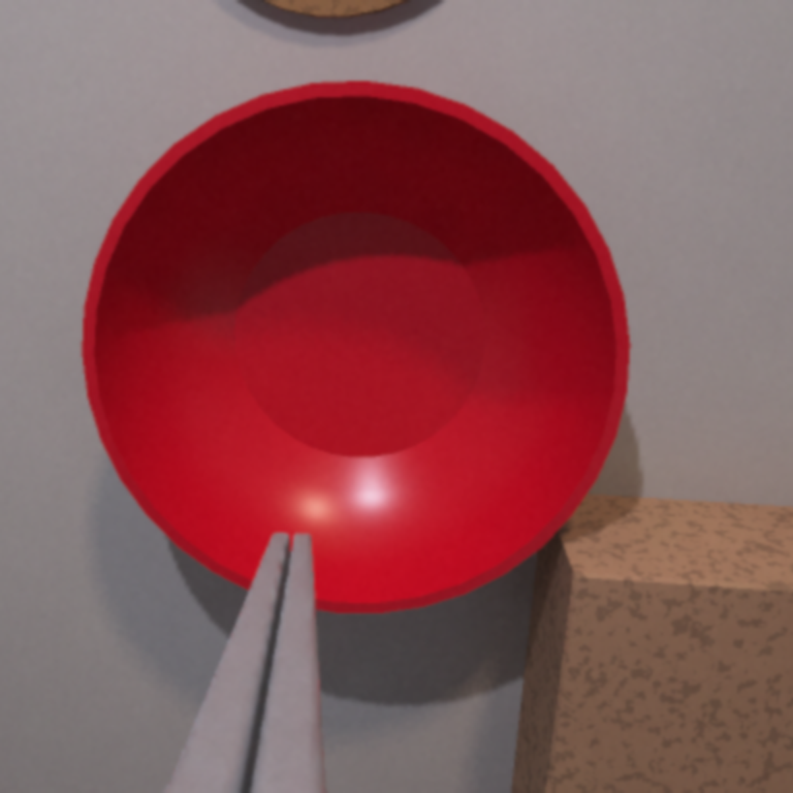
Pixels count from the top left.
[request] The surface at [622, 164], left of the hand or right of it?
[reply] It's right for the surface at [622, 164].
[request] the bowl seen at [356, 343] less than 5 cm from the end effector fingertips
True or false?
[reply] False.
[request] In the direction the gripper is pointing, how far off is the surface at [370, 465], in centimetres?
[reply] Still 10.6 cm.
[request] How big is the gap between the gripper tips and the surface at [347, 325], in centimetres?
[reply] 11.0 cm in a straight line.
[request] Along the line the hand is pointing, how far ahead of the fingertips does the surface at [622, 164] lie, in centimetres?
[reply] Still 11.2 cm.
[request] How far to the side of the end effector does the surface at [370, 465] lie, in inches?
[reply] Roughly 0.5 in to the right for the surface at [370, 465].
